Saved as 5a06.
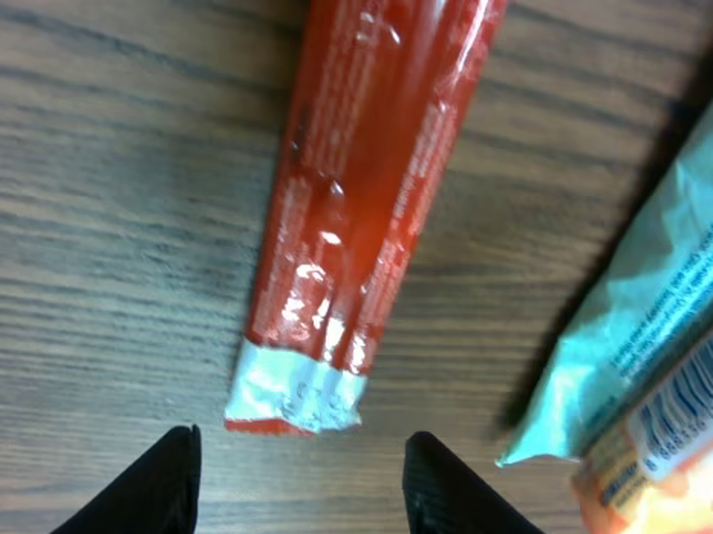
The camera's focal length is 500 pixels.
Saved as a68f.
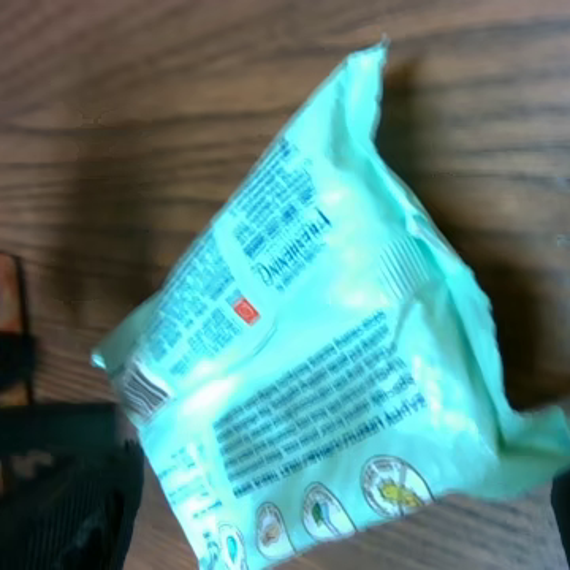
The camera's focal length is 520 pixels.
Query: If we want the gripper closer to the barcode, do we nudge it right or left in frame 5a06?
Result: Right
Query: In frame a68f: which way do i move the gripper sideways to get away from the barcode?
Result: Right
